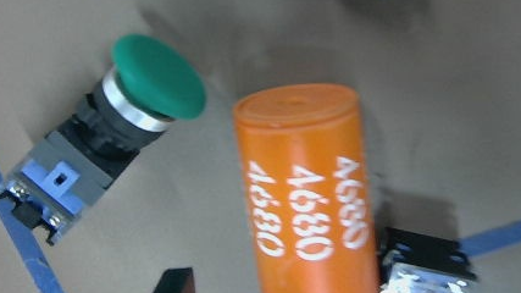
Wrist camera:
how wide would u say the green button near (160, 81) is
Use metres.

0.035 metres.

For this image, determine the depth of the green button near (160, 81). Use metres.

0.194 metres.

